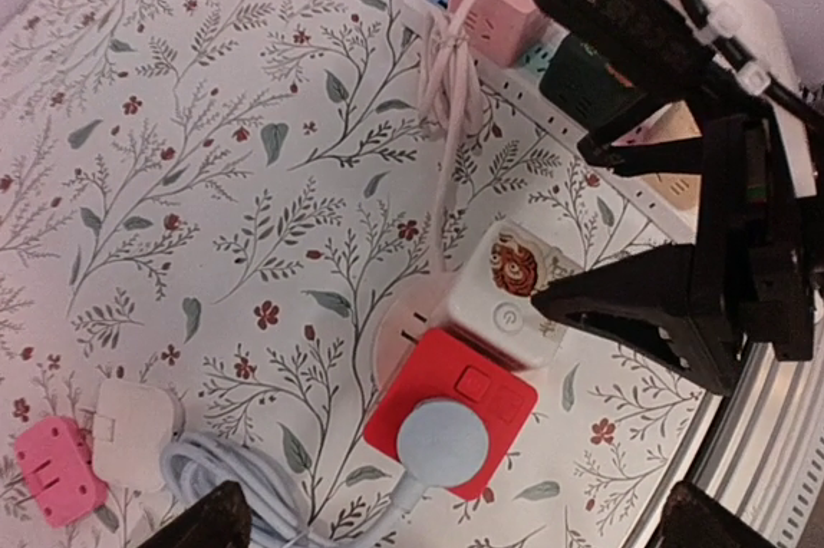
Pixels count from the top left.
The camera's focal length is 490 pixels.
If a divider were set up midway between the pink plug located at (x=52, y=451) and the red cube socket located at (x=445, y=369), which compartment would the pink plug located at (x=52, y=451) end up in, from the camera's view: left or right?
Left
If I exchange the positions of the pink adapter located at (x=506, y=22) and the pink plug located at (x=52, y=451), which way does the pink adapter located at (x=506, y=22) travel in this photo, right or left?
Left
